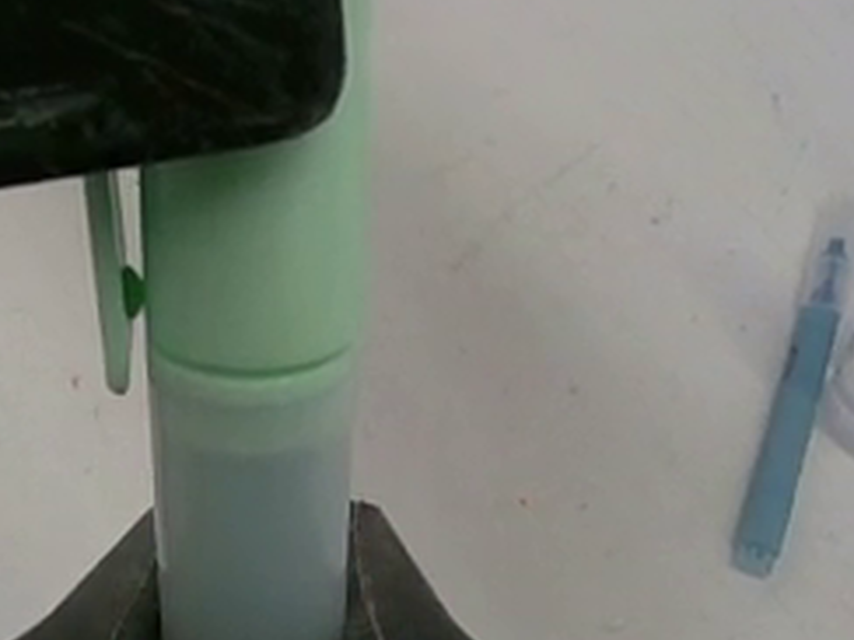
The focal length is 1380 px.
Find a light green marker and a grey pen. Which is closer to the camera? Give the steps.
Light green marker: pixel (257, 239), depth ≈ 8.4 cm
Grey pen: pixel (761, 529), depth ≈ 36.7 cm
Comparison: 8.4 < 36.7
Closer: light green marker
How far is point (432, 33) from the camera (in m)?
0.46
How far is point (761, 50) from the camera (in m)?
0.44
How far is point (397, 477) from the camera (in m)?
0.39
